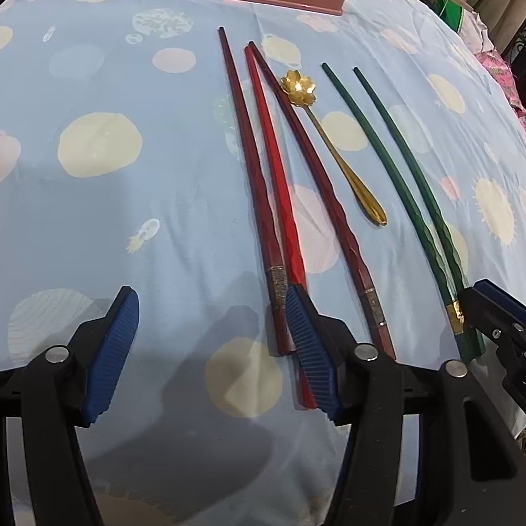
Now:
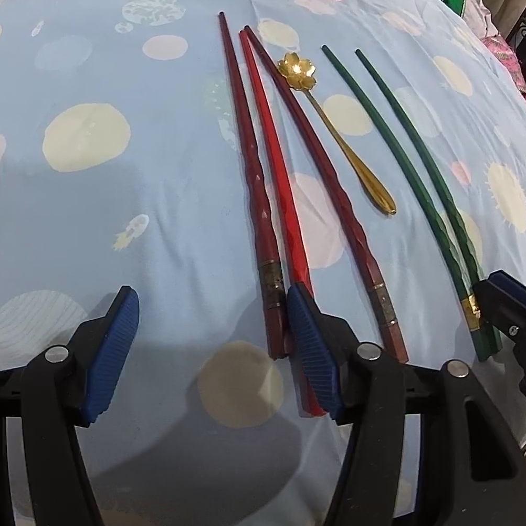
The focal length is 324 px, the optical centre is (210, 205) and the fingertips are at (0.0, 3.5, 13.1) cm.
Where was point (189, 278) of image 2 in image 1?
[198, 281]
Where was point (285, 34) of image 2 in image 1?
[288, 51]
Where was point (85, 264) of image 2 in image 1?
[99, 265]
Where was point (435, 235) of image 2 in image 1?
[423, 246]
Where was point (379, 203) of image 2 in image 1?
[372, 215]
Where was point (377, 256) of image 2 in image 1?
[368, 263]
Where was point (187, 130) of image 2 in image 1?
[195, 142]
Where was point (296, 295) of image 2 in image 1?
[295, 298]
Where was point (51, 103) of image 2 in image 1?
[65, 109]
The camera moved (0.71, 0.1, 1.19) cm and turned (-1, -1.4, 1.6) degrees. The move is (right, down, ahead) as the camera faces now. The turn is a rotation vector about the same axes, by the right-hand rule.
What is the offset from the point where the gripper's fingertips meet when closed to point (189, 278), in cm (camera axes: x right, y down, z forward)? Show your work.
In image 1: (198, 281)
Lens distortion: small
Corrected for the turn = (198, 281) rotated by (1, 1.4, -1.6) degrees = (208, 275)
Parallax in x = 208 - 189 = 19 px
Pixels from centre = 208 - 210 = -2 px
Depth = (focal length * move right - pixels from centre * move ahead) / parallax = (324 * 0.71 - (-2) * 1.19) / 19 = (230.04 - (-2.38)) / 19 = 232.42 / 19 = 12.2 cm
Right of the camera = (x - centre x) * depth / focal length = (189 - 210) * 12.2 / 324 = -0.8 cm
Down from the camera = (y - centre y) * depth / focal length = (278 - 205) * 12.2 / 324 = 2.7 cm
From the fingertips = (right, down, depth) - fingertips = (-0.8, 2.7, 12.2) - (0.0, 3.5, 13.1) = (-0.8, -0.8, -0.9) cm
Would closing now pinch that exact spot? yes
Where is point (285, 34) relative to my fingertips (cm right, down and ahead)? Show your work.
In image 1: (288, 51)
Lens distortion: too large to triangulate
Depth: about 22.1 cm
Right of the camera: about 5.8 cm
Down from the camera: about -13.2 cm
From the fingertips = (right, down, depth) - fingertips = (5.8, -13.2, 22.1) - (0.0, 3.5, 13.1) = (5.8, -16.7, 9.0) cm
Would closing now pinch that exact spot? no
